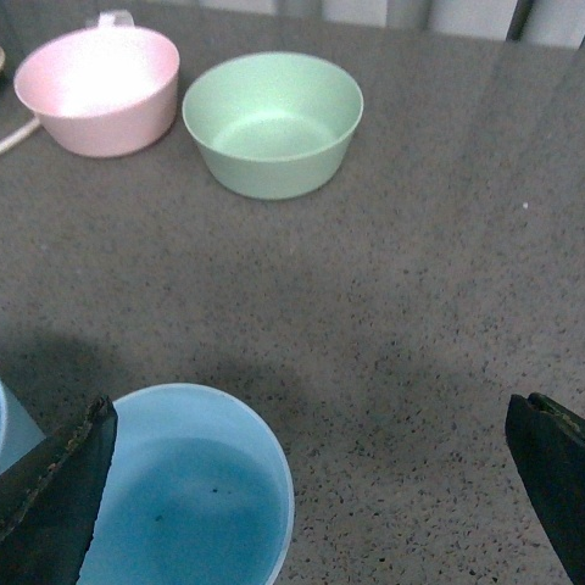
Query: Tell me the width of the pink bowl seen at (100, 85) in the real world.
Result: Roughly 109 mm.
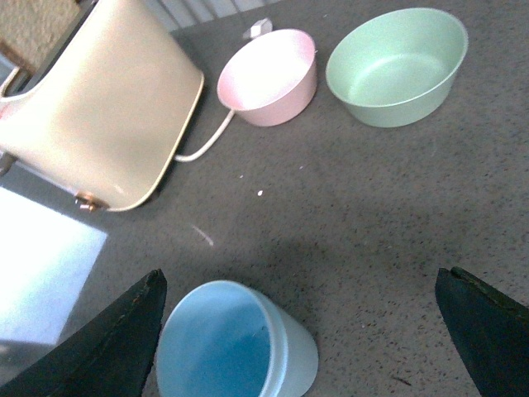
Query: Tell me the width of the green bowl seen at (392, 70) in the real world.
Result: Roughly 116 mm.
